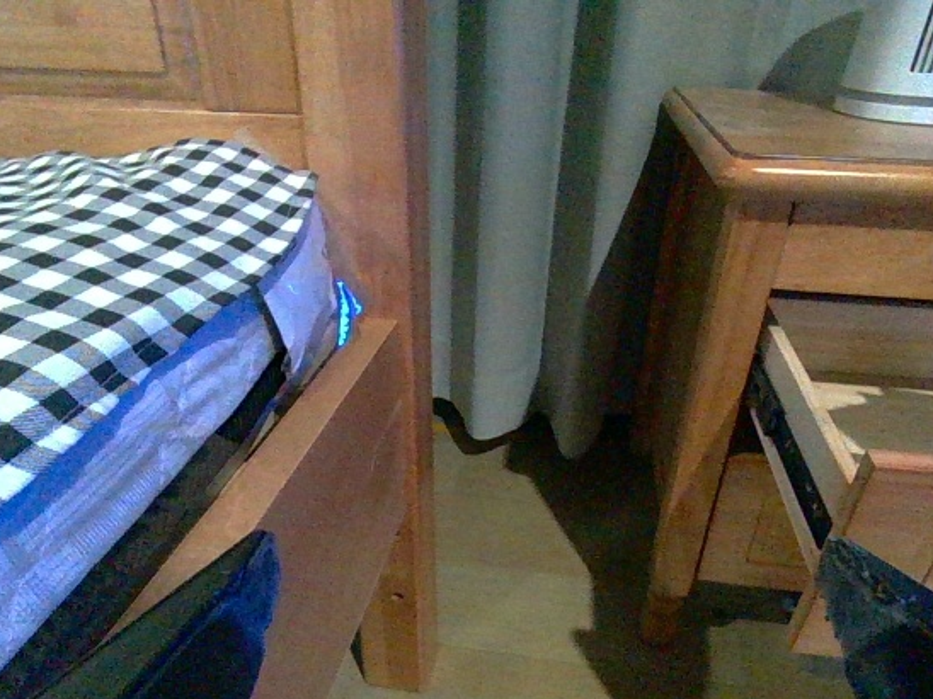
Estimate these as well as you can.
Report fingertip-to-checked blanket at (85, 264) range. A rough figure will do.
Estimated at 0.23 metres.

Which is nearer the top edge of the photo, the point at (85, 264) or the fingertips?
The point at (85, 264) is closer to the top edge than the fingertips.

